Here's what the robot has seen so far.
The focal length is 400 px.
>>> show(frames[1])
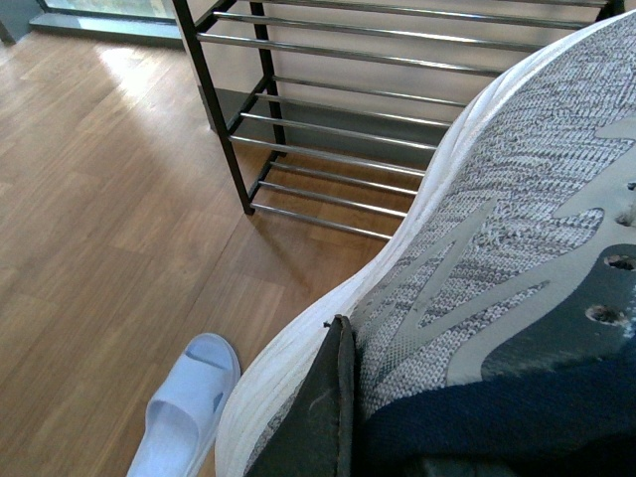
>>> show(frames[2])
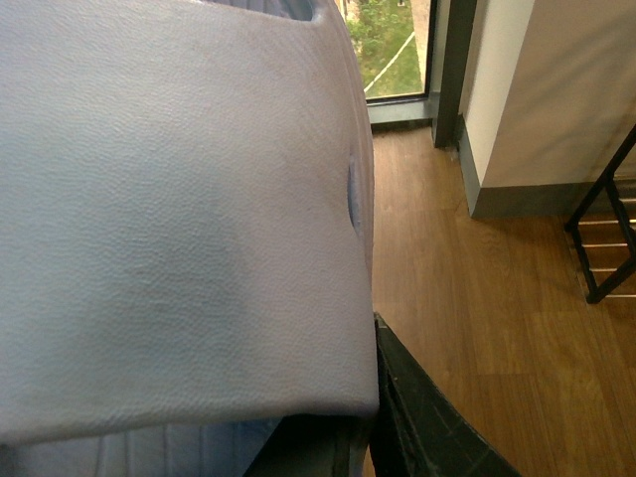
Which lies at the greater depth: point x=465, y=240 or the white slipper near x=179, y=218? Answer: point x=465, y=240
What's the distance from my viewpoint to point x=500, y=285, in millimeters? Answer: 764
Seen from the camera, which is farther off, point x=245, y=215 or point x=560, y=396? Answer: point x=560, y=396
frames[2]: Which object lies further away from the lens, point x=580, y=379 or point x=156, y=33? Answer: point x=580, y=379
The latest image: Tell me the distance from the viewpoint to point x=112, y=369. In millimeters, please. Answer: 56
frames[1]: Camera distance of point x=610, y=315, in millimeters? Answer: 62
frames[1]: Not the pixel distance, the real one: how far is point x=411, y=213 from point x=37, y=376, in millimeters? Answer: 802
